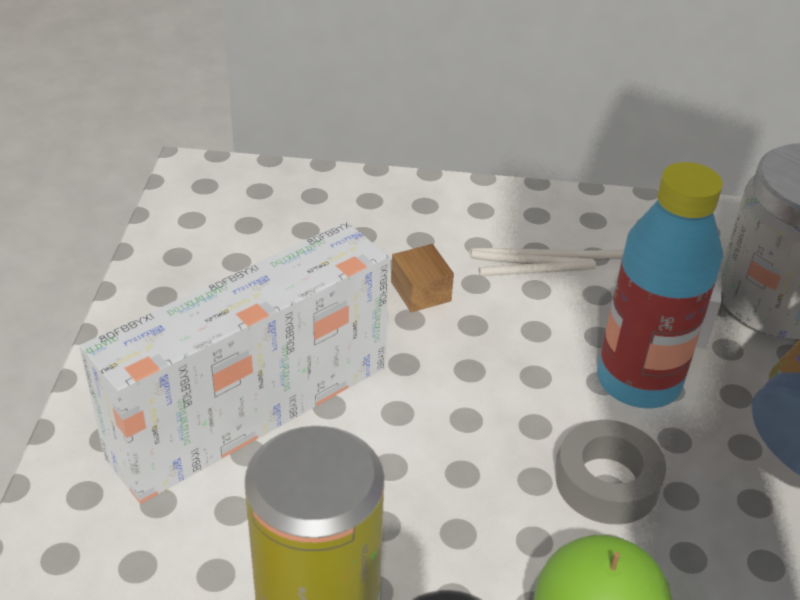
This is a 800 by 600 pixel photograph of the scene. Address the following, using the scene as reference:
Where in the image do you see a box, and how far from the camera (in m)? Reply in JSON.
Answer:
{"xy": [237, 358], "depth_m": 0.547}

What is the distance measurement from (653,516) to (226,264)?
310mm

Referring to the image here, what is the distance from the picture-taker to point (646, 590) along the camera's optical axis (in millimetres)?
472

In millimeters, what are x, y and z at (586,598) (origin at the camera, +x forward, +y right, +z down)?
(469, 80, 128)

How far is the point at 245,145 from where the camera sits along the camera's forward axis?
108.9 cm

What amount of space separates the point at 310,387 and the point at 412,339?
8.4 cm

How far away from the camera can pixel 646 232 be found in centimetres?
56.2

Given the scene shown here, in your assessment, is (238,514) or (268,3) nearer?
(238,514)

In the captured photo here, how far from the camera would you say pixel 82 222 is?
1.74m

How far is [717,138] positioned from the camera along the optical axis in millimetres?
1031

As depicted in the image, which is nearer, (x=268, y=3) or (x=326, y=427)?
(x=326, y=427)

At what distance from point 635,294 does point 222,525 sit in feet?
0.81

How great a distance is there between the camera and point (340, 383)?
61.8cm

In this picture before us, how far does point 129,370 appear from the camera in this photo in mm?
513

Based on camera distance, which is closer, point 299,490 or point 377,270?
point 299,490

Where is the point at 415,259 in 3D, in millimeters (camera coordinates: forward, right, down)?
(678, 10, -25)

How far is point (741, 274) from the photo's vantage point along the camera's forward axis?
659 millimetres

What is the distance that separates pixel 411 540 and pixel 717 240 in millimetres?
219
